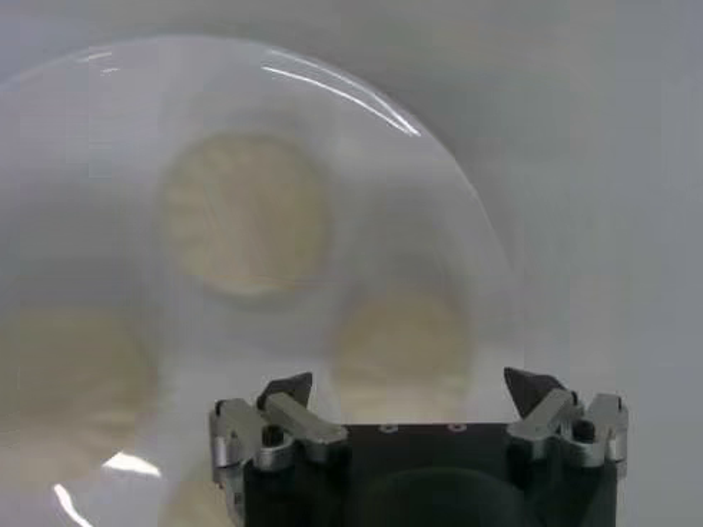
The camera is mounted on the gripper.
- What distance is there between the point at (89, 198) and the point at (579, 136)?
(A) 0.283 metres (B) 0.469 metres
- A
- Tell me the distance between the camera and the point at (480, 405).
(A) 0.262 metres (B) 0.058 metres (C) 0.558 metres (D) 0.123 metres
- A
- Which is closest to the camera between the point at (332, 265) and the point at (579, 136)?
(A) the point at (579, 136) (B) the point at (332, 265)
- B
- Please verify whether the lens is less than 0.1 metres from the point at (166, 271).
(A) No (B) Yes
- A
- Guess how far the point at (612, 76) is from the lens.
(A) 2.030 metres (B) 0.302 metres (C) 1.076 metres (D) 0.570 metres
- B
